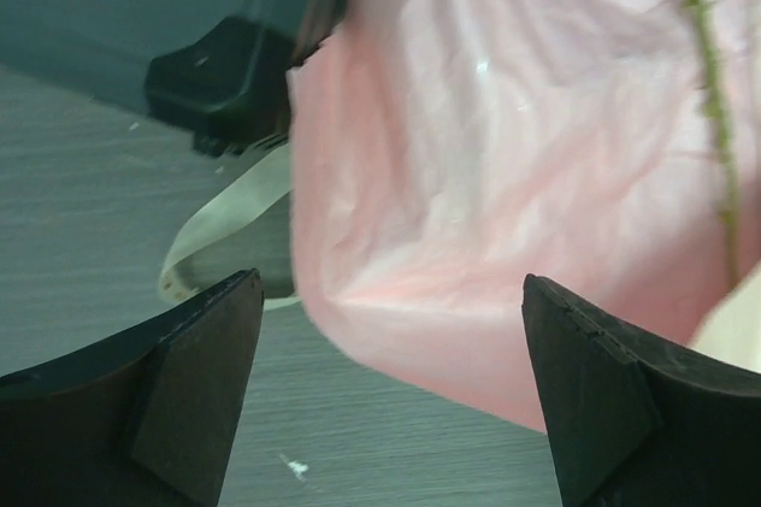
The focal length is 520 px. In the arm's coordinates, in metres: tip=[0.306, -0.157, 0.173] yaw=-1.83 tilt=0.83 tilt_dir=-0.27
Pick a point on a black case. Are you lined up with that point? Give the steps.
Black case: at (164, 19)
Spot straight below the gripper: (389, 242)
Offset right in the image ~ -0.088 m
Offset up in the image ~ 0.094 m
Image right, in the arm's axes = (cos(yaw), sin(yaw)) = (cos(-1.83), sin(-1.83)) = (-0.256, -0.967)
Image up, in the arm's axes = (-sin(yaw), cos(yaw)) = (0.967, -0.256)
Move = offset right * image right + offset up * image up = -0.088 * (-0.256, -0.967) + 0.094 * (0.967, -0.256) = (0.113, 0.061) m
New position = tip + move = (0.306, -0.157) + (0.113, 0.061) = (0.419, -0.096) m
Distance to move = sqrt(0.113**2 + 0.061**2) = 0.128 m
Lined up (within 0.02 m)? 0.128 >= 0.02, so no
